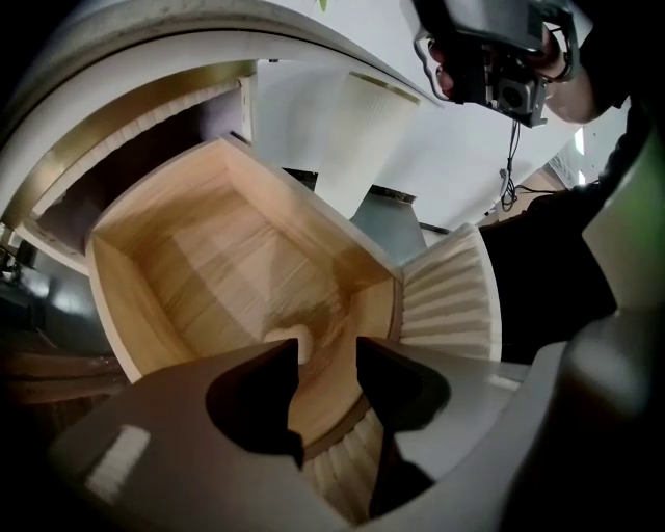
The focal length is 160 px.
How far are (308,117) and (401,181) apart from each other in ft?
2.27

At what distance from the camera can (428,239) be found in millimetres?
1273

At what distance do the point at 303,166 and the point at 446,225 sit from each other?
1311 millimetres

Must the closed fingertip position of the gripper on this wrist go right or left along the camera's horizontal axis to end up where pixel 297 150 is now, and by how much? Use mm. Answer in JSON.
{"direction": "left", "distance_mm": 190}

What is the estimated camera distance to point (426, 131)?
23.37 inches

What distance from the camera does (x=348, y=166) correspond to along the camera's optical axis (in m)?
0.60

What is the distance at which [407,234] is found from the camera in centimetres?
100.4

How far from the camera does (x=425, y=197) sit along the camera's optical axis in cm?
101.6

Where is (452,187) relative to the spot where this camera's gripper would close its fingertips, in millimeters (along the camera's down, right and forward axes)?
(-591, 854, 766)

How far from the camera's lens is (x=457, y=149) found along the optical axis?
62.3 cm

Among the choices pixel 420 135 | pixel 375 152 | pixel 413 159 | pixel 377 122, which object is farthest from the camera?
pixel 413 159

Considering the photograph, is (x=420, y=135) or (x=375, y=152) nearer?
(x=375, y=152)

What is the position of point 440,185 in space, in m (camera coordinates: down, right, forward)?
(-0.542, 0.761, 0.889)

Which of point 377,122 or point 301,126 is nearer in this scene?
point 377,122

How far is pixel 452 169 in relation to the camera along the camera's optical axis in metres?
0.76

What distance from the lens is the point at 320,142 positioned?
2.381ft

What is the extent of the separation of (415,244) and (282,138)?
3.419 ft

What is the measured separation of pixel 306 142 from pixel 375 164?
43.1 cm

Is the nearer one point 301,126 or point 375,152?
point 375,152

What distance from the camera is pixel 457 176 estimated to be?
2.571 feet

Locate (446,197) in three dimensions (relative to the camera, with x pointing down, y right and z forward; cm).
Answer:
(-49.6, 87.4, 97.1)

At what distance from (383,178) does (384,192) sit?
0.13 m

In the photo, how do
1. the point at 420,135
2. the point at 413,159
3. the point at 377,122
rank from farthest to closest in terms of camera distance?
the point at 413,159, the point at 420,135, the point at 377,122

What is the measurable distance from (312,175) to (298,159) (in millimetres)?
132

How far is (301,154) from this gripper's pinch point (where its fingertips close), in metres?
0.98

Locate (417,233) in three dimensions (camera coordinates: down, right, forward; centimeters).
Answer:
(-22.0, 62.7, 103.4)
